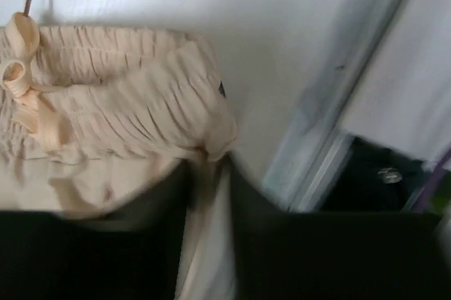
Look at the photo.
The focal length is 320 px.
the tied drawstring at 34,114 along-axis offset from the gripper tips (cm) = 4.1
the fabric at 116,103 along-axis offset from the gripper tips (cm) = 3.0
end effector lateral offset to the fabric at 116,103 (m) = left by 0.049
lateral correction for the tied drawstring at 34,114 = left
